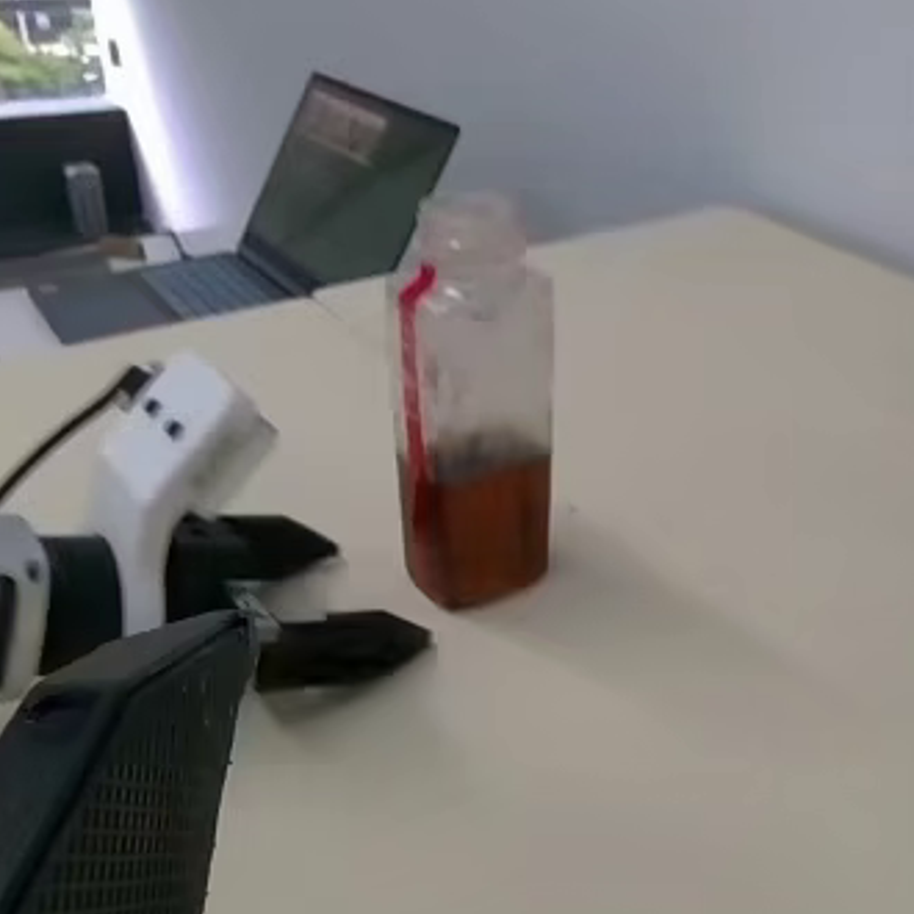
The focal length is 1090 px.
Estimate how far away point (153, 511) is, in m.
0.351
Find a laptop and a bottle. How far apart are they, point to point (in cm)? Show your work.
Laptop: at (364, 156), depth ≈ 99.9 cm
Bottle: at (466, 294), depth ≈ 37.2 cm
Offset in the image plane ≈ 29.7 cm
Depth offset = 99.9 - 37.2 = 62.7 cm
Straight-line distance = sqrt(offset in the image plane^2 + depth offset^2) = sqrt(29.7^2 + 62.7^2) = 69.4 cm
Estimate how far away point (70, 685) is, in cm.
7.7
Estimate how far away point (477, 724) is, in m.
0.384
